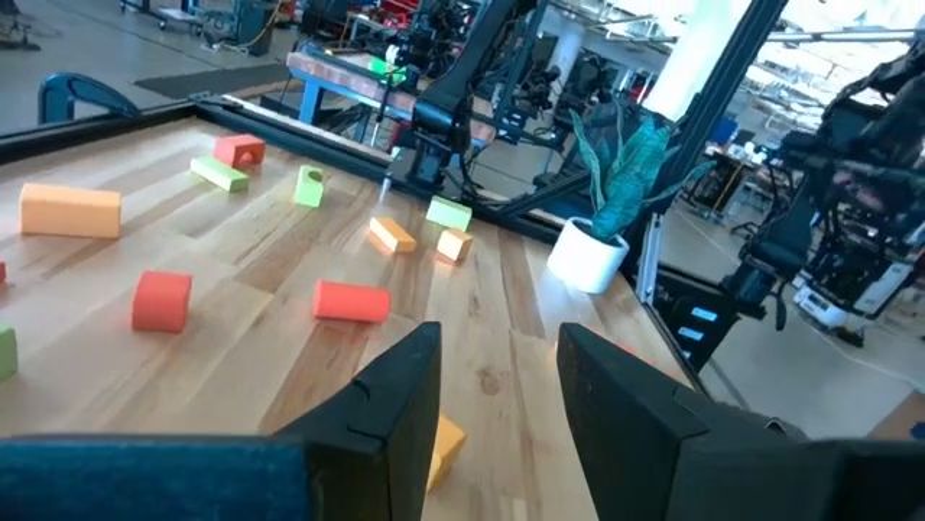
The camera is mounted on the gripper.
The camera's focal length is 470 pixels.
**Robot self-check: advance 10cm in gripper direction; still short of the orange block @ (x=62, y=210)? Return a boolean.**
True

**Left or right of the claw is the orange block @ (x=62, y=210)?**
Left.

